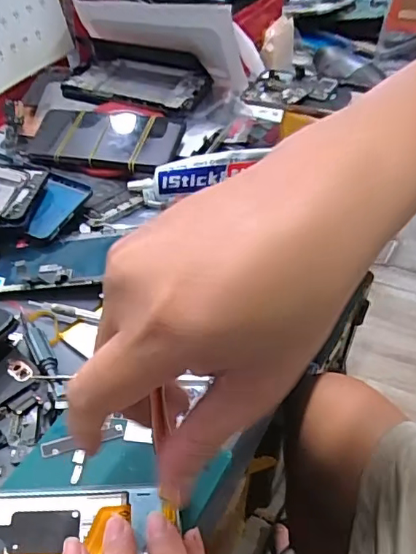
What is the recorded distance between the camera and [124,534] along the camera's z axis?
0.23 m

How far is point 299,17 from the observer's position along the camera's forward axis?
0.74m

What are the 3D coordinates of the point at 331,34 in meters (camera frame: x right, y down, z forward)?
(0.141, -0.278, 0.750)

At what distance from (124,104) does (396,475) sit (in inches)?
18.61

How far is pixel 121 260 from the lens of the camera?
7.38 inches

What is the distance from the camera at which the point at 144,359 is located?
177 millimetres

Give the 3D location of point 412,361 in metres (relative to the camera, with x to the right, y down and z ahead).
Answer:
(0.504, 0.230, 1.351)

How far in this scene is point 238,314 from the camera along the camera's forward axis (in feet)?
0.57

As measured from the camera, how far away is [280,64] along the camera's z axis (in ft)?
2.25

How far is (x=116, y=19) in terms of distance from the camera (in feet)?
1.98

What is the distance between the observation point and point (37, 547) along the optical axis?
0.23m

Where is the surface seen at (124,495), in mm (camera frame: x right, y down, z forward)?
(-45, 119, 255)

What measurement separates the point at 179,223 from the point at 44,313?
23.4 centimetres

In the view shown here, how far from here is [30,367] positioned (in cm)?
34.3
